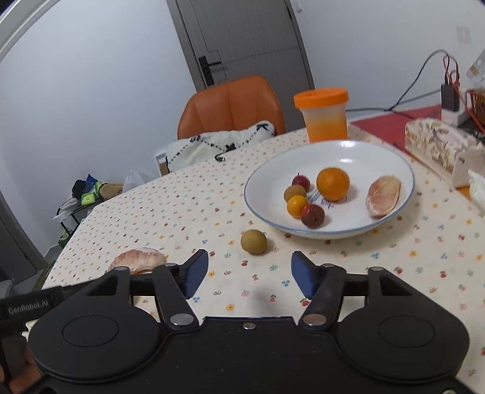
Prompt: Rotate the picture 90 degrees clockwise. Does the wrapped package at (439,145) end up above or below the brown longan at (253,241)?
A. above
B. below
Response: B. below

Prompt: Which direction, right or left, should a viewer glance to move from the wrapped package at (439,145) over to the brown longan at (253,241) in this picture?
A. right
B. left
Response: B. left

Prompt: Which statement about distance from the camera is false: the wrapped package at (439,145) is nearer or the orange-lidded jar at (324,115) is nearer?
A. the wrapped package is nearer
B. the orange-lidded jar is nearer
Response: B. the orange-lidded jar is nearer

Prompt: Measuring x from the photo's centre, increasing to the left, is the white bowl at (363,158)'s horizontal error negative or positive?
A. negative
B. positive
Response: A. negative

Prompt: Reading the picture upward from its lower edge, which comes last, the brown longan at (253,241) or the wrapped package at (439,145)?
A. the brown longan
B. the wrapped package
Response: B. the wrapped package

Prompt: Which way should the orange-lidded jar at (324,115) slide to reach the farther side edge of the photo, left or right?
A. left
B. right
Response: A. left

